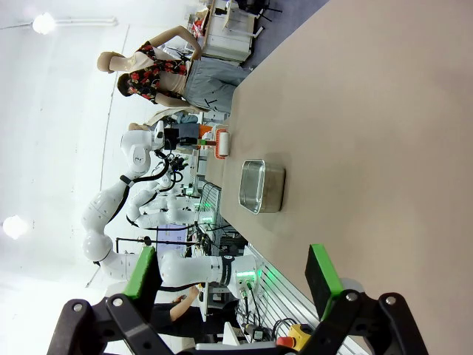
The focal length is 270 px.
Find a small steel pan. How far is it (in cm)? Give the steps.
Location: (263, 185)
Endpoints: (259, 213), (265, 160)
Size in the image = √((265 − 259)² + (213 − 160)²) = 53 px
Actual size ≈ 11.7 cm
Depth = focal length × actual size / size in the image = 270 × 11.7 / 53 = 59.6 cm
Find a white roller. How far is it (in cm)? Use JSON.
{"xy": [222, 143], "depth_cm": 116.1}
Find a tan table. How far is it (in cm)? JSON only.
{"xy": [369, 133], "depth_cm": 35.0}
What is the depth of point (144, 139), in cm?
101.9
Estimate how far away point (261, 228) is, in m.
0.719
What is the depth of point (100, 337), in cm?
8.6
